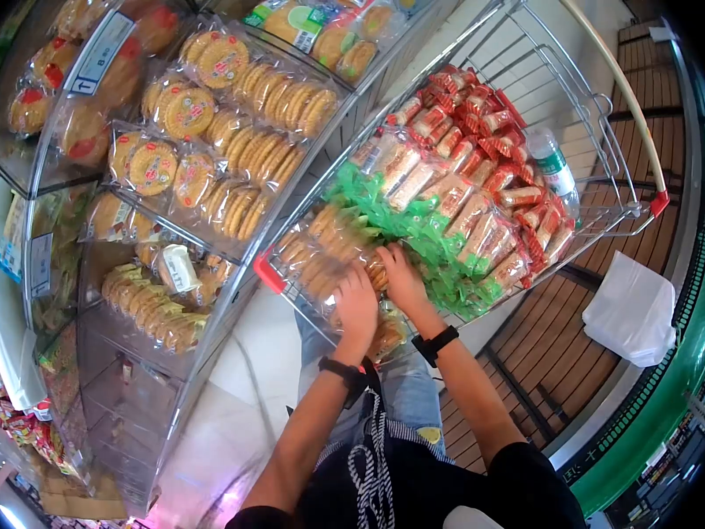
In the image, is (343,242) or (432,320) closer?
(432,320)

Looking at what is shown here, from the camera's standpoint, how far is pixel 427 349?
1.384 ft

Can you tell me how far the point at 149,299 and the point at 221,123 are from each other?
37.4 cm

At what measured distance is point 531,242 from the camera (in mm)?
380

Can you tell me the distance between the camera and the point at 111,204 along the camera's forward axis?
0.304 m

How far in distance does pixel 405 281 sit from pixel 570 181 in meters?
0.400

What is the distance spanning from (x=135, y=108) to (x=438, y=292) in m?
0.654

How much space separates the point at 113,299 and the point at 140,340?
110 mm

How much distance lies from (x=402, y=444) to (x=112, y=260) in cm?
68.3

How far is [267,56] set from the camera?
1.048ft

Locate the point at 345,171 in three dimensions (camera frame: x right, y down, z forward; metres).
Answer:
(-0.010, -0.162, 0.456)

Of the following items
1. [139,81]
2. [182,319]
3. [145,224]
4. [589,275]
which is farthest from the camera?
[589,275]

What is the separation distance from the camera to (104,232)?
318 millimetres

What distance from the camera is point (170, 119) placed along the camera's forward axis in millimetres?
284

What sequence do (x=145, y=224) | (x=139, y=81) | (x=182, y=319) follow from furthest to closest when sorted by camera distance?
(x=182, y=319) → (x=145, y=224) → (x=139, y=81)

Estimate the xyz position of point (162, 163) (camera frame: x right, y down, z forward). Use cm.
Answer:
(-29.1, -16.0, 32.3)

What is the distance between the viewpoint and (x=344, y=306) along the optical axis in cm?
47.1

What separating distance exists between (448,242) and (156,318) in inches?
21.48

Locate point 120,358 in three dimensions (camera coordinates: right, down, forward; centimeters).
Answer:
(-74.3, 30.2, 59.1)

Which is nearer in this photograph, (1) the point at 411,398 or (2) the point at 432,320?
(2) the point at 432,320

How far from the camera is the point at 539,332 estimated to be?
1.060m

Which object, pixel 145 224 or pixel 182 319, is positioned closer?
pixel 145 224

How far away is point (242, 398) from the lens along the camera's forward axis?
1.446 meters
